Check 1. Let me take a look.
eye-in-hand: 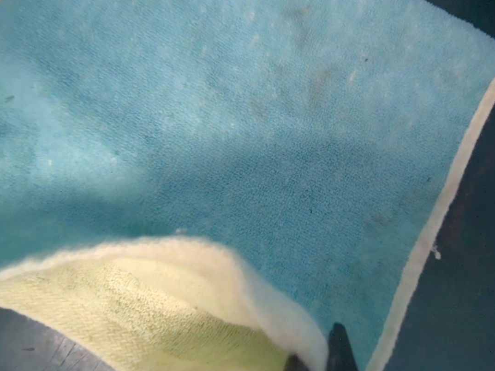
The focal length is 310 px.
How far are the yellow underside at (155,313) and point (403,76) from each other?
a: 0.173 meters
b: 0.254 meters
a
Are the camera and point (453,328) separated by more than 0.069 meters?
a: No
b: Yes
b
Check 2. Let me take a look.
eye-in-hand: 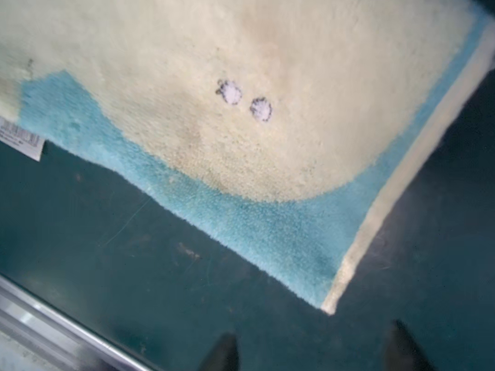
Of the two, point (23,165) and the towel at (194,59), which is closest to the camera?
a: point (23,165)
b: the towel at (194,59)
b
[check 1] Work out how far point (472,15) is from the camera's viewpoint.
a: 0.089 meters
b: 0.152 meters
b
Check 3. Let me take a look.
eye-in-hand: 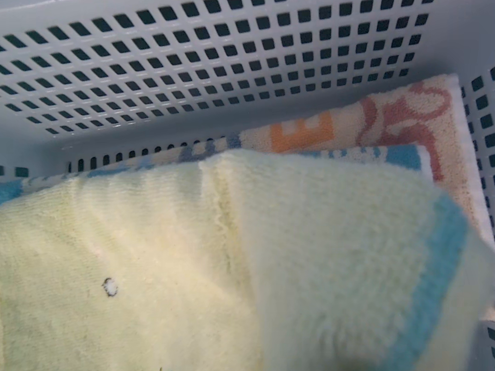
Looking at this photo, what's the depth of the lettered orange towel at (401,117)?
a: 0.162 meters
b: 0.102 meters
a
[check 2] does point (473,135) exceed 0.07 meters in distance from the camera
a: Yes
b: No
a
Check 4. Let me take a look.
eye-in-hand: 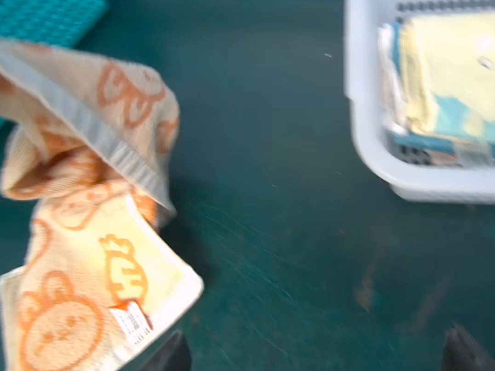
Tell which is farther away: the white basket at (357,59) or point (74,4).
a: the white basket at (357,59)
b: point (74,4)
b
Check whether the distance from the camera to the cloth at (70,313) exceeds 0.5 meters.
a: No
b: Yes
a
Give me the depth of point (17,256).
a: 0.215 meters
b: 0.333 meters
b
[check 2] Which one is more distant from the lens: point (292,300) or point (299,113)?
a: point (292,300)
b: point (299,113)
a
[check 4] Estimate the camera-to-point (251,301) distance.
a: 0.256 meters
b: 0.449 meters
a
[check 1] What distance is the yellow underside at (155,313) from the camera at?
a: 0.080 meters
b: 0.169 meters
b
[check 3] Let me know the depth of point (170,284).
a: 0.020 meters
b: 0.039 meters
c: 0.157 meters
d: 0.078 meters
c
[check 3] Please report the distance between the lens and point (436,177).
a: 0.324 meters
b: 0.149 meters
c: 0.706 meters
b
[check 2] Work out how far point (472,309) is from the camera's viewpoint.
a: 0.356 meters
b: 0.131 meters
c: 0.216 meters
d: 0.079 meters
b
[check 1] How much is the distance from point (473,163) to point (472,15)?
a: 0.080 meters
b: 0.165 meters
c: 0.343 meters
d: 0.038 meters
a
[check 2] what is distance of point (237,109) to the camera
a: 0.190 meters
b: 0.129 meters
b
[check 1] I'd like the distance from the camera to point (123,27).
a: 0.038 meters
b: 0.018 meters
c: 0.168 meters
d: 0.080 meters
c
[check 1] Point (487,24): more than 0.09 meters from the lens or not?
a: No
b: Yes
b
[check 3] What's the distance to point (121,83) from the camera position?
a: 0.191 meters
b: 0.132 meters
a
